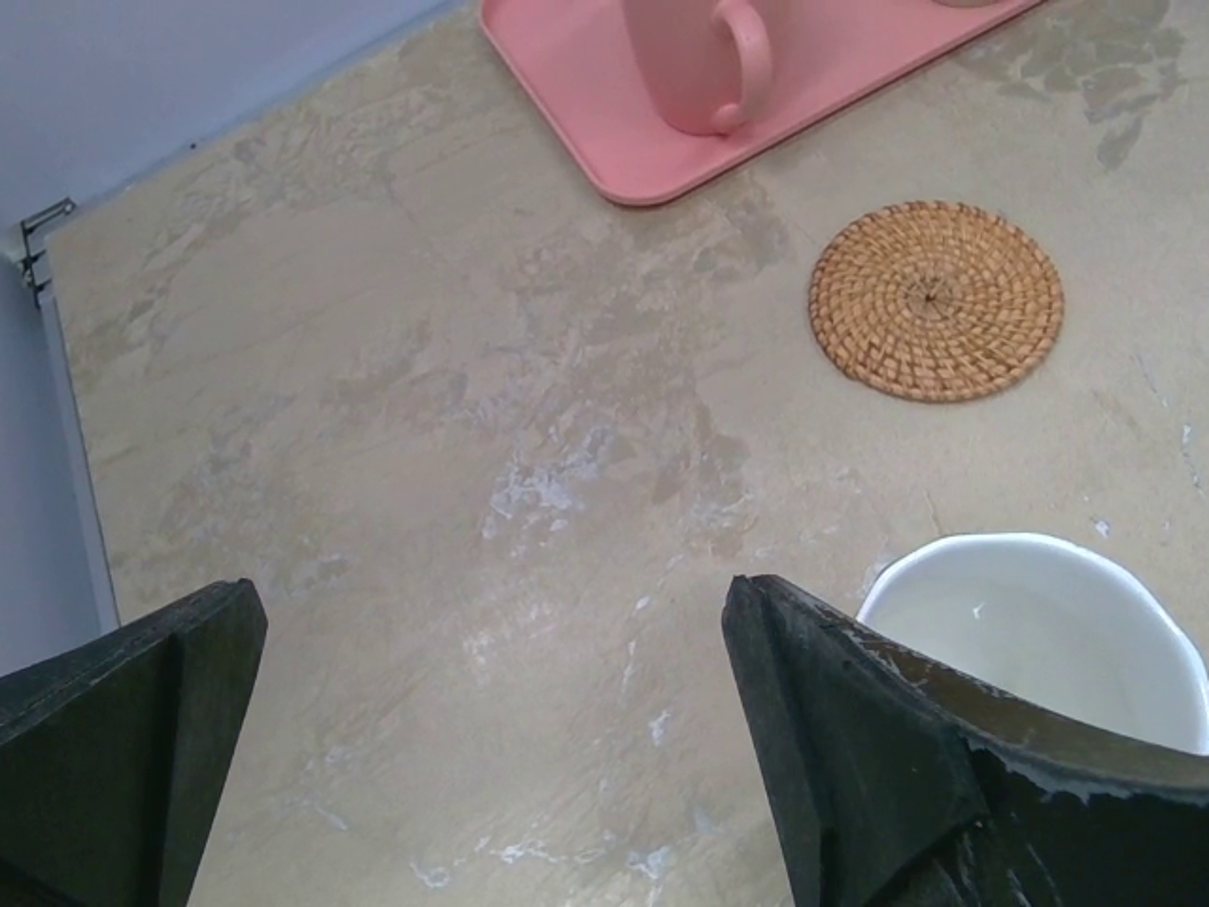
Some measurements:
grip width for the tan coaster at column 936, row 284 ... 10.7 cm
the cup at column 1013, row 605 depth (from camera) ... 22.2 cm
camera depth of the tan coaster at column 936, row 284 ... 37.1 cm
